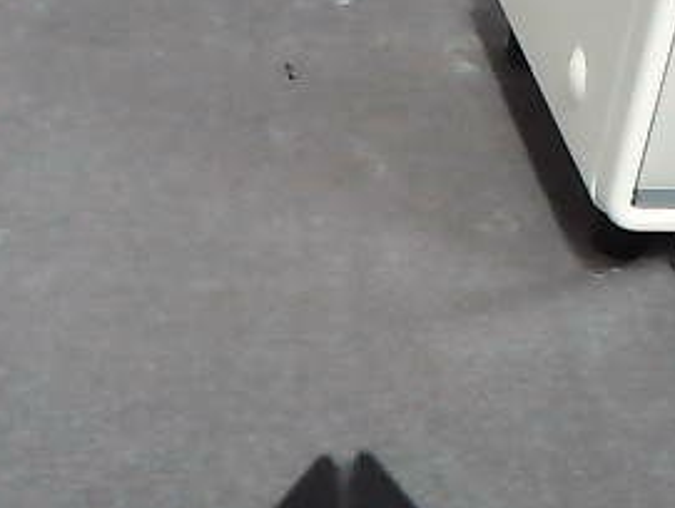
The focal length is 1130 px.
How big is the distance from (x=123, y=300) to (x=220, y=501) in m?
0.086

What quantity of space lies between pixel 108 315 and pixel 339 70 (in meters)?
0.189

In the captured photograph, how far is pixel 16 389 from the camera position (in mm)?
308

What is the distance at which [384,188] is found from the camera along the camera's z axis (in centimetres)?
40.6

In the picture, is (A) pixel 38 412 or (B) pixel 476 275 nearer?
(A) pixel 38 412

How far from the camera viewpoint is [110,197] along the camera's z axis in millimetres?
389

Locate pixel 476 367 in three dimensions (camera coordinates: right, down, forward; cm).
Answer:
(4.0, 3.3, 32.9)

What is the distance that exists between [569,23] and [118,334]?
7.02 inches

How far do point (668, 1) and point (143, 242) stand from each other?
0.178m

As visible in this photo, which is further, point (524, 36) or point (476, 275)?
point (524, 36)

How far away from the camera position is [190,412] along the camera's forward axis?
0.306 meters

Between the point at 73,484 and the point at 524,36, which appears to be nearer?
the point at 73,484

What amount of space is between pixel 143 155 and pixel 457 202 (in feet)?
0.379

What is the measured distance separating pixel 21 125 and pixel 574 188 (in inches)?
8.17

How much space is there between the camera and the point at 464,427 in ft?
1.013

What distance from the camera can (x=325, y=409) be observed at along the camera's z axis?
1.018 feet

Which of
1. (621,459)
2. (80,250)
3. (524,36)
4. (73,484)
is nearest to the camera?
(73,484)

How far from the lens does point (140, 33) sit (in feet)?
1.640

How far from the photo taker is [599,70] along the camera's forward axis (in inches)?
13.50

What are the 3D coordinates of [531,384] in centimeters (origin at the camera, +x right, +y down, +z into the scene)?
(5.6, 3.7, 32.4)

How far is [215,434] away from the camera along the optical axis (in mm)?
299

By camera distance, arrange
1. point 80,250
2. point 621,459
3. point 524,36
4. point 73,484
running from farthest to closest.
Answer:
point 524,36 > point 80,250 > point 621,459 > point 73,484

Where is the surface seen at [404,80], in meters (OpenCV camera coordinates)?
(0.029, -0.074, 0.478)
